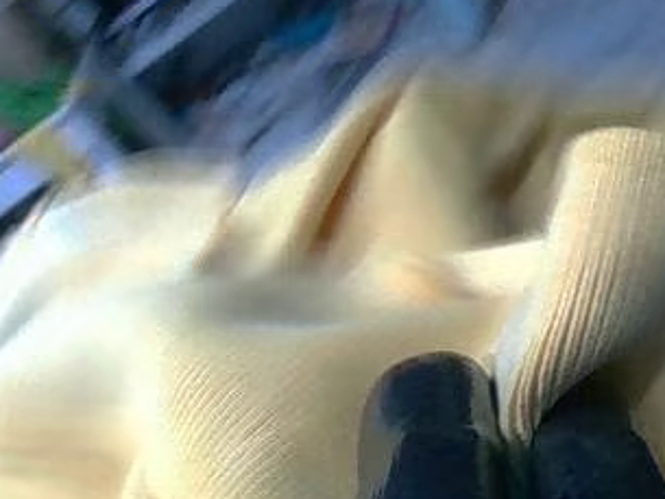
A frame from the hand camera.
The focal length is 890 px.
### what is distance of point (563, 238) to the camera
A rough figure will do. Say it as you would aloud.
Eighty-five millimetres.

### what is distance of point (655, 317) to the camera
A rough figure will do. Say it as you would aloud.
Eighty millimetres.

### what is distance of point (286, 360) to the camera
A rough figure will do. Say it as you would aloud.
One hundred seventeen millimetres.

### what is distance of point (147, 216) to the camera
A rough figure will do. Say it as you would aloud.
Two hundred thirty-nine millimetres.

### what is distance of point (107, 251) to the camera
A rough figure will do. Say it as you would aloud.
Two hundred twenty-seven millimetres.

